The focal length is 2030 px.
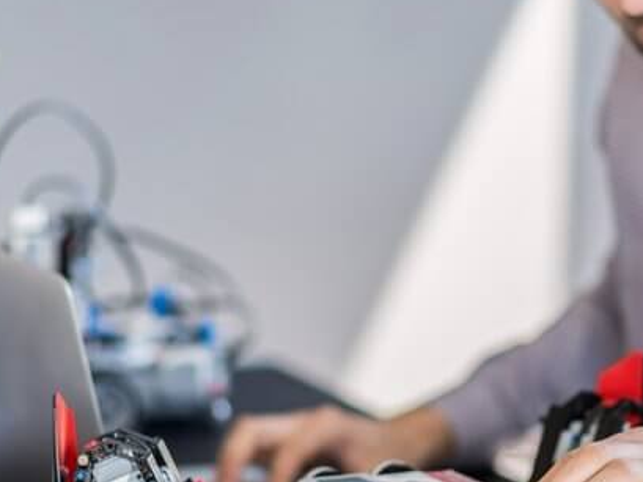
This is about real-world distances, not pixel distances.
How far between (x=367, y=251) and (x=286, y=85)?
334 millimetres

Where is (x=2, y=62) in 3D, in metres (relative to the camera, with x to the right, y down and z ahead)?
(-0.50, -0.28, 3.25)

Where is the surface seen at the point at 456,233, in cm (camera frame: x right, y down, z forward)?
(24, -1, 364)

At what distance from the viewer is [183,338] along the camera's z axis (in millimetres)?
2089

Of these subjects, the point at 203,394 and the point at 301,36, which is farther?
the point at 301,36

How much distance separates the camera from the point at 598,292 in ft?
6.61

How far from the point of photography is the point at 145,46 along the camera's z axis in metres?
3.35

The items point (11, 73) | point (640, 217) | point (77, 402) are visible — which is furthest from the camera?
point (11, 73)

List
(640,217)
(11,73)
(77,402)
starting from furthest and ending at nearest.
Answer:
(11,73) > (640,217) > (77,402)

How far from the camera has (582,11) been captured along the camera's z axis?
363 cm

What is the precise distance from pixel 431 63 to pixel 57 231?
132cm

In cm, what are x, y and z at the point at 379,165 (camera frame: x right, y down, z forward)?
(10, -13, 354)

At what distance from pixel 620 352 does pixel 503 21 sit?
1672 millimetres

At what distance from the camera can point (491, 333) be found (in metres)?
3.71

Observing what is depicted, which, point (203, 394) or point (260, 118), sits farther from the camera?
point (260, 118)

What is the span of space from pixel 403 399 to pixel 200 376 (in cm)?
164

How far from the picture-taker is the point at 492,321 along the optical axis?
12.2ft

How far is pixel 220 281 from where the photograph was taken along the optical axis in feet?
11.2

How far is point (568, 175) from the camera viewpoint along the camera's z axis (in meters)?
3.70

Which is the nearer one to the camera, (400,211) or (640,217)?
(640,217)

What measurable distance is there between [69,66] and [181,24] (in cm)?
20

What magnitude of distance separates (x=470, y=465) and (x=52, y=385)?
0.56 meters

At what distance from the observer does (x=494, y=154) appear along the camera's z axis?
3.64 meters
